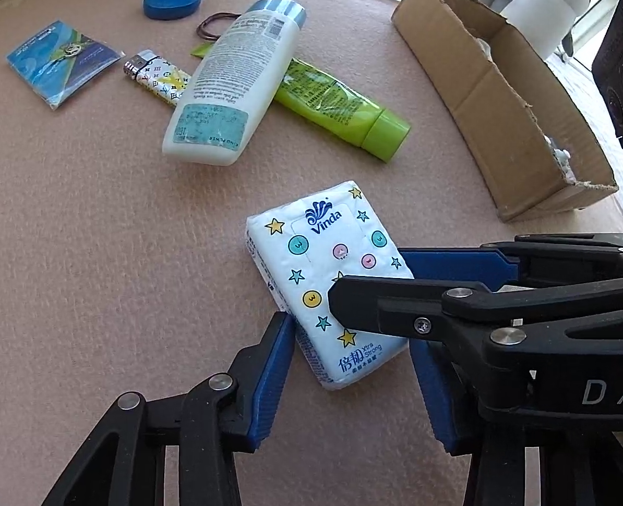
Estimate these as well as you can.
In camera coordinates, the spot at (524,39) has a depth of 265 millimeters.
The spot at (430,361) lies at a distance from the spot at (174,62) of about 215 millimeters.
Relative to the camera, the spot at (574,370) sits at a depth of 35 millimeters.
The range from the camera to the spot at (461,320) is 68 millimeters.
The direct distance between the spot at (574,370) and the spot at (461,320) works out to 33 millimeters.
